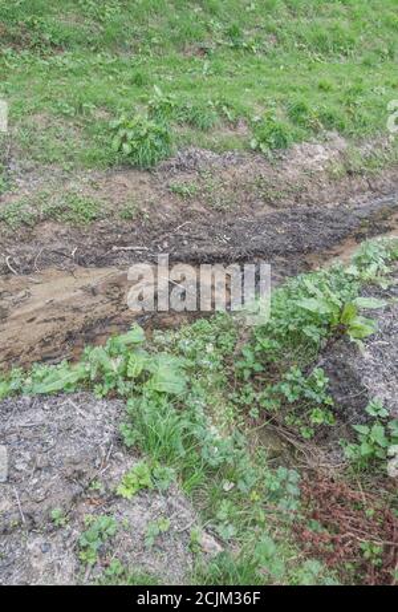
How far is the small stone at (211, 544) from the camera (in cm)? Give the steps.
Opposite edges: (201, 532), (220, 553)
Physical span: about 17.8 cm
Apparent span = sqrt((220 - 201)^2 + (553 - 532)^2) = 28 px
Focal length: about 590 px
Depth = focal length * physical span / apparent span = 590 * 17.8 / 28 = 375.1 cm
